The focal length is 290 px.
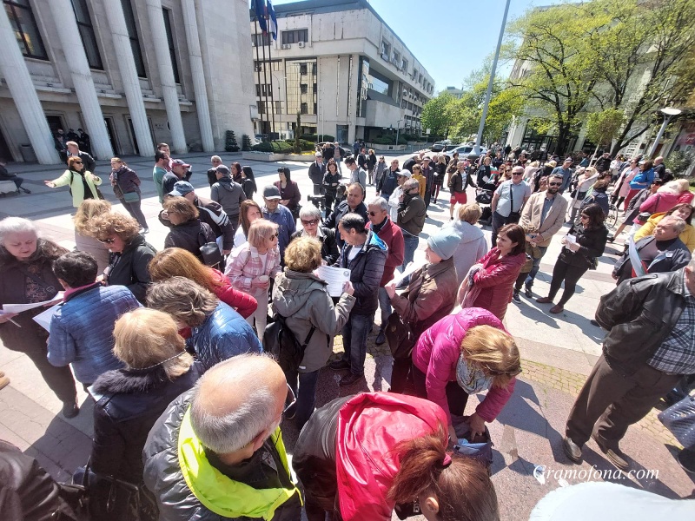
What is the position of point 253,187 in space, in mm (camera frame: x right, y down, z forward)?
(-2268, -1745, 6910)

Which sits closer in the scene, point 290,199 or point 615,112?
point 290,199

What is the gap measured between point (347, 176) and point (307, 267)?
15669mm

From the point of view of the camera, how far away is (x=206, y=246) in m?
3.31

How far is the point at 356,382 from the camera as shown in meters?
3.26

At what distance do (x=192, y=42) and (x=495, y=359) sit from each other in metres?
26.3

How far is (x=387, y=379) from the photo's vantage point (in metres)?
3.33

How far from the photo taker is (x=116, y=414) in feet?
4.56

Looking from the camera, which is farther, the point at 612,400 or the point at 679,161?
the point at 679,161

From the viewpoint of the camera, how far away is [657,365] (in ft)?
7.09

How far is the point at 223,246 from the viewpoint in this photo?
4406mm

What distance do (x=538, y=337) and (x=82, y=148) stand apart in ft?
69.9

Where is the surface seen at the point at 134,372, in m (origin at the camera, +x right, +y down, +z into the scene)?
(-1.09, 0.57, 1.47)

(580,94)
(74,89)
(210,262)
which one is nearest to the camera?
(210,262)

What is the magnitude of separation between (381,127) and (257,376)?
2070 inches

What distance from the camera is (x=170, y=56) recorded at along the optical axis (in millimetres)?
19375

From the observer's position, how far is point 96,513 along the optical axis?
5.14ft

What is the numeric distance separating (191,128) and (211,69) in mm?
4584

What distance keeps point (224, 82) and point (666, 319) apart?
27587mm

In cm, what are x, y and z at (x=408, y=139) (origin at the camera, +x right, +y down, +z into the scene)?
(1074, -2126, 5038)

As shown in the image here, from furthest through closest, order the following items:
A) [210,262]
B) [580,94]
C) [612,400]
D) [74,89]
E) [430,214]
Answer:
1. [580,94]
2. [74,89]
3. [430,214]
4. [210,262]
5. [612,400]

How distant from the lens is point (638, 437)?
110 inches

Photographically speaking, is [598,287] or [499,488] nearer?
[499,488]
